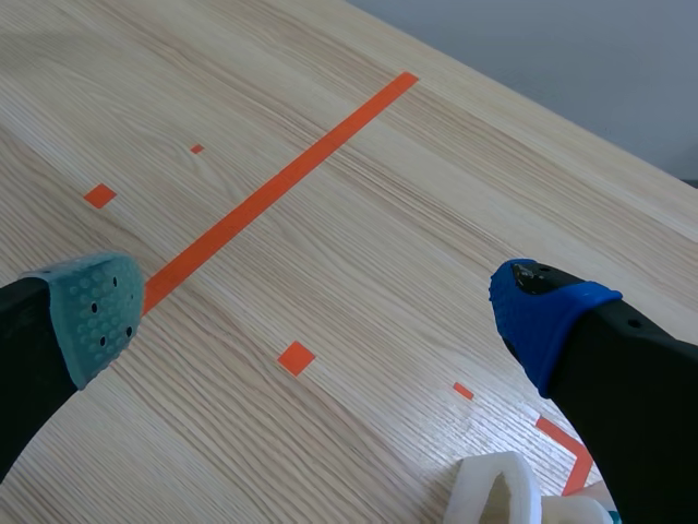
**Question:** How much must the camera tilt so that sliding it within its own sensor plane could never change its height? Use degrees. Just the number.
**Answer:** 30

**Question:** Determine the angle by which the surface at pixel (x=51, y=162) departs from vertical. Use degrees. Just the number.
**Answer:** 90

